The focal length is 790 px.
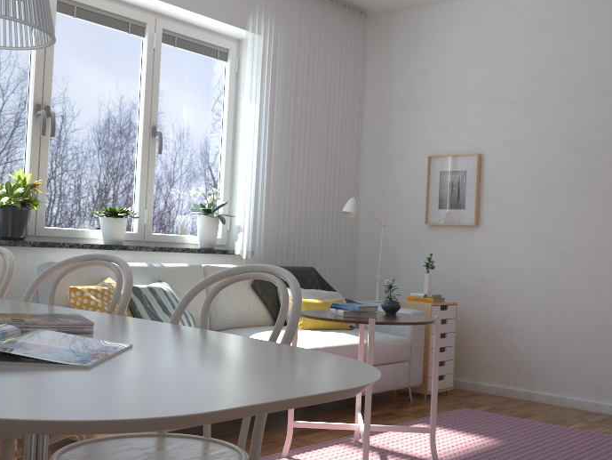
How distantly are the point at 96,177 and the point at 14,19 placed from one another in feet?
11.2

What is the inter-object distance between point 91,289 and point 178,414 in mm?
3111

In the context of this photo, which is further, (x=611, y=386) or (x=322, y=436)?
(x=611, y=386)

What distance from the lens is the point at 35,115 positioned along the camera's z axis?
4.52 meters

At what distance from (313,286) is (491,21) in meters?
2.33

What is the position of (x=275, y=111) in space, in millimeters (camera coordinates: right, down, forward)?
(-211, -831, 5563)

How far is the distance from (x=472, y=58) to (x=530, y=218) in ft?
4.23

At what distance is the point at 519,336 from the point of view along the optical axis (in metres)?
5.45

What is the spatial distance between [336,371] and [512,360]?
4.53 m

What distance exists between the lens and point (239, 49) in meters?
5.71

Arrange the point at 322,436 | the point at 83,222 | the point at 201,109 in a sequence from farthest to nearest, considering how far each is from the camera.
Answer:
1. the point at 201,109
2. the point at 83,222
3. the point at 322,436

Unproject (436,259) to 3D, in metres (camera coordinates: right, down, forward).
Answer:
(0.99, 0.22, 5.93)

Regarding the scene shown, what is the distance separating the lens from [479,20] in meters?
5.80

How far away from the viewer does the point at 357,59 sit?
6.25 metres

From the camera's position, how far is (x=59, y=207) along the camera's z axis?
4.70 meters

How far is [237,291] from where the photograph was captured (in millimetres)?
4897

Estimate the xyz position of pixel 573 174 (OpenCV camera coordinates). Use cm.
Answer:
(180, -37, 526)

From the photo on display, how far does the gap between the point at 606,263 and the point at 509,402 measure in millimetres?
1126

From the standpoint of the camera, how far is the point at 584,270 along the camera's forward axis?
517 cm

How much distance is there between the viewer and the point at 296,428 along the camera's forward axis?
4.23 meters

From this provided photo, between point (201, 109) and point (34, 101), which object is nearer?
point (34, 101)

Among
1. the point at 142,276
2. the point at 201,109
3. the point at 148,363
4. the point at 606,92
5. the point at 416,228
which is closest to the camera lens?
the point at 148,363

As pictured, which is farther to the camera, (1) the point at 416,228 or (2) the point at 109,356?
(1) the point at 416,228
